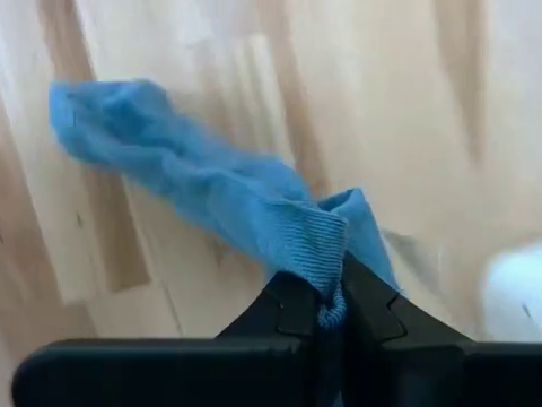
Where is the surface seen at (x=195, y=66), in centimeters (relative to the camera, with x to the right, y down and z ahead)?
(-3.9, -7.1, 19.2)

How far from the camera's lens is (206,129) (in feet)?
0.639

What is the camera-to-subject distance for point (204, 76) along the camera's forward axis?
19.3 centimetres

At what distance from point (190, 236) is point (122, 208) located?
3.7 centimetres

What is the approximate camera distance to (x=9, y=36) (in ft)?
0.592

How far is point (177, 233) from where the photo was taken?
0.197 metres

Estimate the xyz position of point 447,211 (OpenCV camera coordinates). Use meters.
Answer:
(0.107, 0.005, 0.217)

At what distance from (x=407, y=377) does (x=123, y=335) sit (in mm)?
183

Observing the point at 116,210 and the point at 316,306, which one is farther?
the point at 116,210

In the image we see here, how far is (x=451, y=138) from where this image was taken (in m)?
0.214

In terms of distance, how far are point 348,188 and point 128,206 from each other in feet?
0.391

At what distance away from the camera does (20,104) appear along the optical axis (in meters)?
0.183

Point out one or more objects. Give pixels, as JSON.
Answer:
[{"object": "blue sock", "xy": [227, 198]}]

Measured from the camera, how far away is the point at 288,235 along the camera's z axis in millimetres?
90

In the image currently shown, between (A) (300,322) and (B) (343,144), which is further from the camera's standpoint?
(B) (343,144)

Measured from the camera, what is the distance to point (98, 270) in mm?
193

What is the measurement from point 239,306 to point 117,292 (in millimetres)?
65
